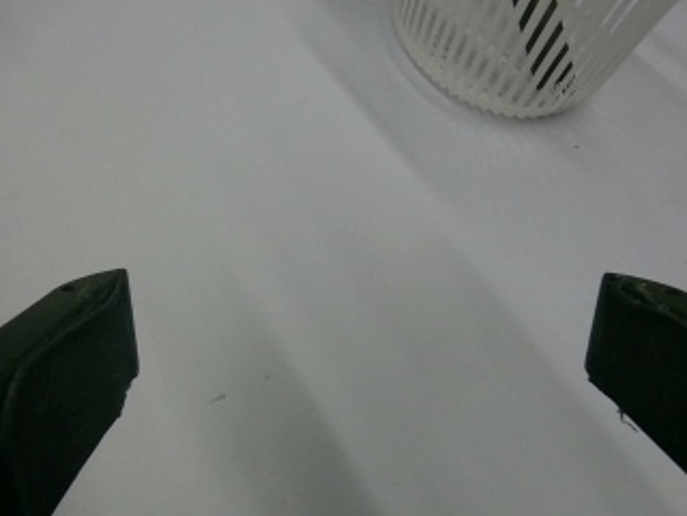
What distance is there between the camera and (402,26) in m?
0.255

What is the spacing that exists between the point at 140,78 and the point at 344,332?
16.9cm

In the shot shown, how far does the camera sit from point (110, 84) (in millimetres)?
233

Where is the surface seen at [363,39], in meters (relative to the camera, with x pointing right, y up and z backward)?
(0.012, 0.125, -0.268)

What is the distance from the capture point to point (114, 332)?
0.077 meters

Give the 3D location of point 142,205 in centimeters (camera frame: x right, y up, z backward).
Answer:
(-8.9, 2.3, -20.2)

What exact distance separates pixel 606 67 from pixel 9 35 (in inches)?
12.11

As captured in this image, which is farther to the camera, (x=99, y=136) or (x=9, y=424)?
(x=99, y=136)

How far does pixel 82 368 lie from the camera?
0.068 m

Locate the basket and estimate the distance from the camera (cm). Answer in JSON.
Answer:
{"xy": [520, 54], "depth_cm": 21.4}

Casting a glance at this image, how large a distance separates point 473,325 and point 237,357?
0.096m

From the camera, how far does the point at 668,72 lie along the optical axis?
28.2 cm

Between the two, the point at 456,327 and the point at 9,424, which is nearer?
the point at 9,424

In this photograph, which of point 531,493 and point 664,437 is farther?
point 531,493

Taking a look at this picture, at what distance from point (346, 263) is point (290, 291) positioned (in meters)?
0.027

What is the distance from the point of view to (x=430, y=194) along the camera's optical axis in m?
0.223

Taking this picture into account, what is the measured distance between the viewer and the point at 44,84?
0.228 metres

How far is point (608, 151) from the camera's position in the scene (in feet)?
0.814
